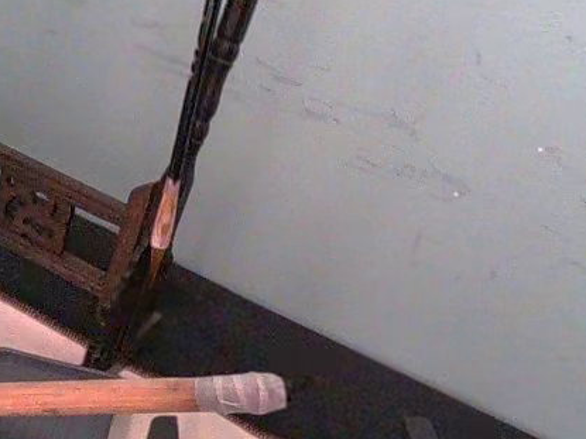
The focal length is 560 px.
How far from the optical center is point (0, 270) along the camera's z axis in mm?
370

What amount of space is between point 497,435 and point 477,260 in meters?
0.138

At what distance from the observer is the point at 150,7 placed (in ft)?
1.416

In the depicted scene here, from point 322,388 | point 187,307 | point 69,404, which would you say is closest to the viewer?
point 69,404

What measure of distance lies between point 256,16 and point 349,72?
80 millimetres

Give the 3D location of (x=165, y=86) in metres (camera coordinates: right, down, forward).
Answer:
(-0.102, -0.105, 0.447)

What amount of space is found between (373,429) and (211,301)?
0.162 m

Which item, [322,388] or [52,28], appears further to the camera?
[52,28]

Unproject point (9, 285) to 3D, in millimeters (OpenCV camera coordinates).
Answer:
(-191, 44, 361)

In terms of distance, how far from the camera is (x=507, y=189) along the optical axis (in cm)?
41.1

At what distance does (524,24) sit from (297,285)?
253 millimetres

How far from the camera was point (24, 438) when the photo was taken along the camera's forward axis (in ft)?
0.711

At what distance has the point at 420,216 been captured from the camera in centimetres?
43.1

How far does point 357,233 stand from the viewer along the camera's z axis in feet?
1.462

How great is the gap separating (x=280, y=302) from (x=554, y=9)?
29.2cm

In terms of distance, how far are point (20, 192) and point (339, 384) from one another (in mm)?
258

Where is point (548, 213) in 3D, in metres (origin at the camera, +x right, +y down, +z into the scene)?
(0.184, -0.004, 0.410)

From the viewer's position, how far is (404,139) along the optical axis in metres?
0.417

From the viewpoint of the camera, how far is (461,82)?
1.306 feet

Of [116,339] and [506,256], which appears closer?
[116,339]

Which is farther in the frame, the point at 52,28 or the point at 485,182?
the point at 52,28

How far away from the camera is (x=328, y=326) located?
474 millimetres

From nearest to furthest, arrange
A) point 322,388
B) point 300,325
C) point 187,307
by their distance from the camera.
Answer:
point 322,388, point 187,307, point 300,325
